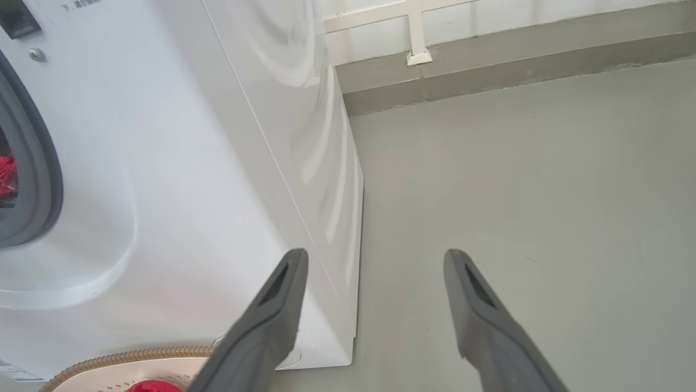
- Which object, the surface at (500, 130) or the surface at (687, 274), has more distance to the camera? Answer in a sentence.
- Of the surface at (500, 130) and the surface at (687, 274), the one sitting further away is the surface at (500, 130).
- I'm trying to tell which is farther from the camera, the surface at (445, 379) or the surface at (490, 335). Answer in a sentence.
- Of the surface at (445, 379) and the surface at (490, 335), the one sitting further away is the surface at (445, 379).
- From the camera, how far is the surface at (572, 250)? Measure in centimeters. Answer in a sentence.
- The surface at (572, 250) is at a depth of 49.9 centimeters.
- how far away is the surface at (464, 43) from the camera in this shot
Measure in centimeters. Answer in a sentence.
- From the viewpoint of this photo, the surface at (464, 43) is 104.2 centimeters away.
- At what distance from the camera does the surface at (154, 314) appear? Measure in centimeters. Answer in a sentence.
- From the lens, the surface at (154, 314) is about 37.8 centimeters away.
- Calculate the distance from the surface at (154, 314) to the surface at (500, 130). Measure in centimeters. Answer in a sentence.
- A straight line from the surface at (154, 314) to the surface at (500, 130) would be 73.8 centimeters long.
